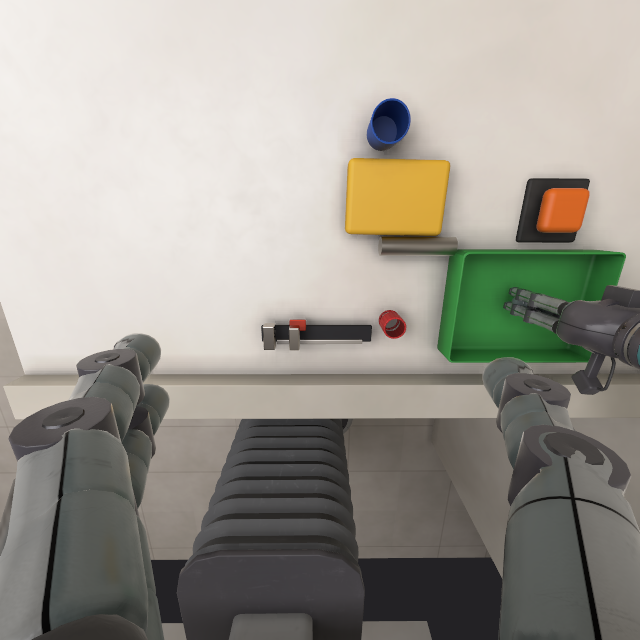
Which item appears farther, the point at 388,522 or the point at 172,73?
the point at 388,522

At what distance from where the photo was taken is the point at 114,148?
418 mm

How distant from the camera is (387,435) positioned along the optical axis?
1.621m

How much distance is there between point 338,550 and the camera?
1.662 ft

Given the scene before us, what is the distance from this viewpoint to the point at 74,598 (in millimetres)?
35

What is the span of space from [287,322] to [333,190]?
0.216m

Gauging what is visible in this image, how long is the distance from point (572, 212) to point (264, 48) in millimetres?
468

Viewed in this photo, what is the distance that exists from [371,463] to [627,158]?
1.628 metres

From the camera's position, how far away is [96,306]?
0.489 meters

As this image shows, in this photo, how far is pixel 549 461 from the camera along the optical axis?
0.068 meters

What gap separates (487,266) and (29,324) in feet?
2.457

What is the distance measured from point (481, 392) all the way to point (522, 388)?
45.7 centimetres

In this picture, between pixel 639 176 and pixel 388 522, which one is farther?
pixel 388 522

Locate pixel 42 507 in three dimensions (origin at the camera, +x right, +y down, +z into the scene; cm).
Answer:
(-4.4, 3.0, 4.8)

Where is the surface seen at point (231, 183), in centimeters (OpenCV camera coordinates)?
(-12.8, -19.7, 43.4)

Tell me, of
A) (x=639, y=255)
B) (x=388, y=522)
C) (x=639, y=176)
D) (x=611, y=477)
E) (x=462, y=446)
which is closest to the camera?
(x=611, y=477)

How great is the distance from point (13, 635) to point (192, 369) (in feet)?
1.744

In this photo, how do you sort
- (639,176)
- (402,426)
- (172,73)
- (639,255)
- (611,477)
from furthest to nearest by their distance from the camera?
(402,426) → (639,255) → (639,176) → (172,73) → (611,477)

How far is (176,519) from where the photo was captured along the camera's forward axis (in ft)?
5.894

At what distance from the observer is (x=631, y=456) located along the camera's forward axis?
592mm

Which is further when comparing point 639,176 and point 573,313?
point 639,176

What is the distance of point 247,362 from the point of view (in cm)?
52.2

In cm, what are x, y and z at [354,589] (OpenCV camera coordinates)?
(5.9, 45.7, 51.0)
